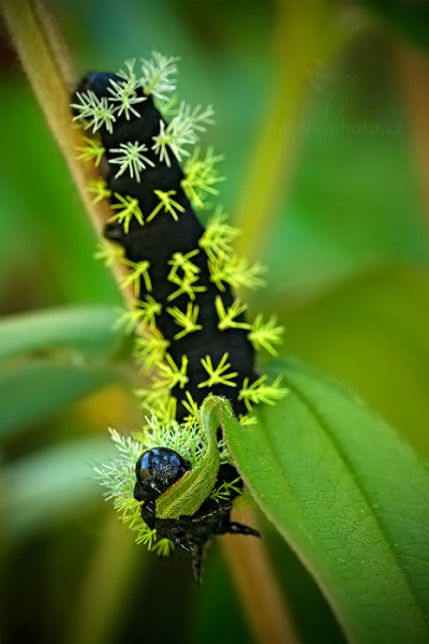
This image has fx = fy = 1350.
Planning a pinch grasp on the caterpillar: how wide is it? 11 millimeters
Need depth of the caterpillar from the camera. 118 millimeters
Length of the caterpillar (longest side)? 45 millimeters
